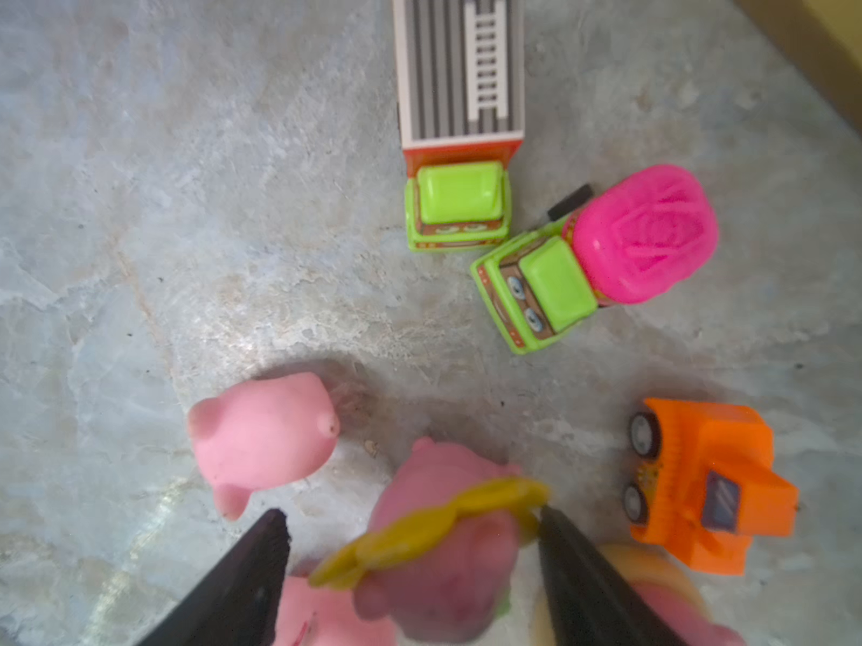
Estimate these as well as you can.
Operator: How much further along its pointing direction must the tool tip go to reach the level of the pig located at (x=265, y=429)?
Robot: 0.017 metres
Operator: From the wrist cam's point of view, where is the pig located at (x=265, y=429) relative to the gripper's aim, horizontally and vertically?
a. 0.040 metres to the right, 0.017 metres up b. 0.040 metres to the left, 0.017 metres up
Robot: b.
Operator: In the image from the wrist camera, what shift lines the gripper up on the orange car located at (x=707, y=496)?
a. 0.077 metres to the left, 0.008 metres up b. 0.077 metres to the right, 0.008 metres up
Robot: b.
